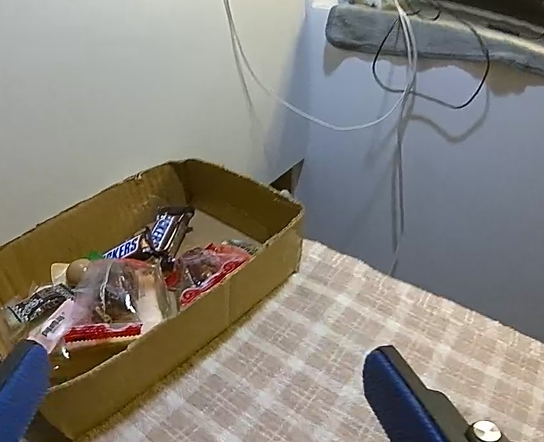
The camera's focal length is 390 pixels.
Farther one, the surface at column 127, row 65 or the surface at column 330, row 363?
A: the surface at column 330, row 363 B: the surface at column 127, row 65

B: the surface at column 127, row 65

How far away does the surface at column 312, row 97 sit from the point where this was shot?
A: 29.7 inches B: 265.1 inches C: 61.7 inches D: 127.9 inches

A: 29.7 inches

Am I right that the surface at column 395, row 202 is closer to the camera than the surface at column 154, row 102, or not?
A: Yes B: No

B: No

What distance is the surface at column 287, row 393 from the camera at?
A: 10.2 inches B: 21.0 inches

A: 10.2 inches

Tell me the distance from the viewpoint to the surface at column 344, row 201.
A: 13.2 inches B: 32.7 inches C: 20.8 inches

B: 32.7 inches

